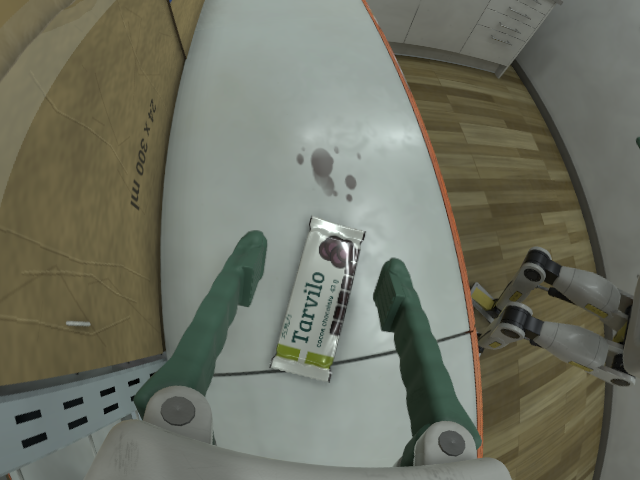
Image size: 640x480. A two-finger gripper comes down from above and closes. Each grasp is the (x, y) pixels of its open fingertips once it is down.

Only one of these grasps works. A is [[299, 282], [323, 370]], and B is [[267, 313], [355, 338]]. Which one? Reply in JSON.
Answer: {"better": "B", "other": "too_narrow"}

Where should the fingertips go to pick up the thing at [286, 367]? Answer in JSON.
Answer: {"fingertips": [[278, 287], [359, 308]]}

